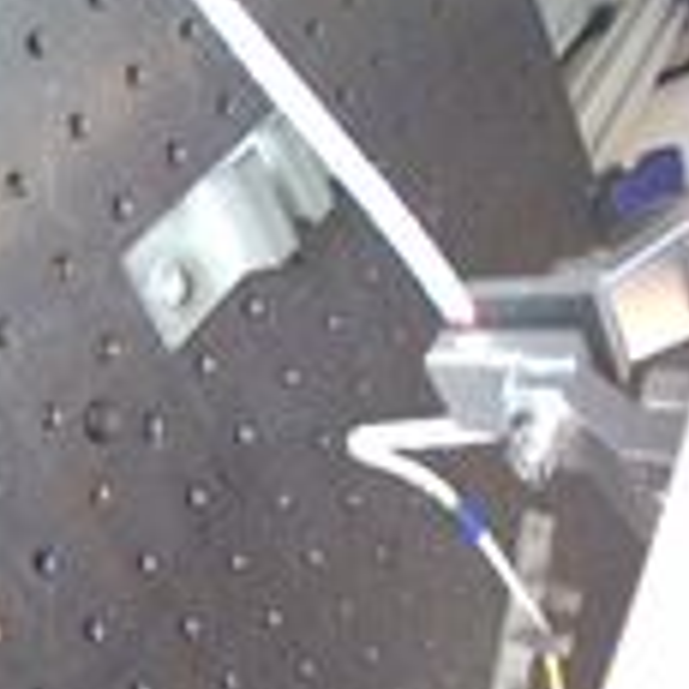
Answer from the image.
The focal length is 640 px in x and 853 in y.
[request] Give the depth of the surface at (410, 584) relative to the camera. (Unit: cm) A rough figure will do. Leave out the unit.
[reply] 28
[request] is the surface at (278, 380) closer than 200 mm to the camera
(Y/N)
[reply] N
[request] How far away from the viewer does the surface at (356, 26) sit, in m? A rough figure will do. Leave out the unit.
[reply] 0.26
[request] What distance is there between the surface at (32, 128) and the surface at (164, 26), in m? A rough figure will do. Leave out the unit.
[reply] 0.05
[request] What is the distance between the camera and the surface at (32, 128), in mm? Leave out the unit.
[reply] 179
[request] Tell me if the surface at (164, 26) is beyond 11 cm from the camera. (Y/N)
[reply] Y
